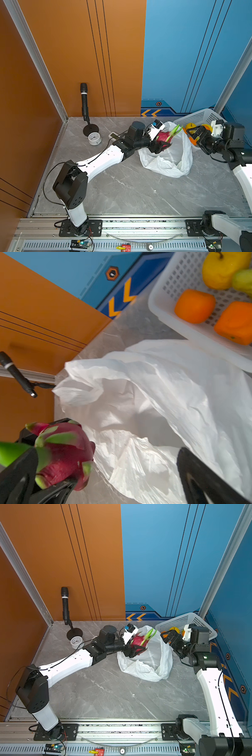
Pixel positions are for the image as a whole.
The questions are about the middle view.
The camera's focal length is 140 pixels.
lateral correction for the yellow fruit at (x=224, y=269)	right
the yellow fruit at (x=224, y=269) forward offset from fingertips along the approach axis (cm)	24.7
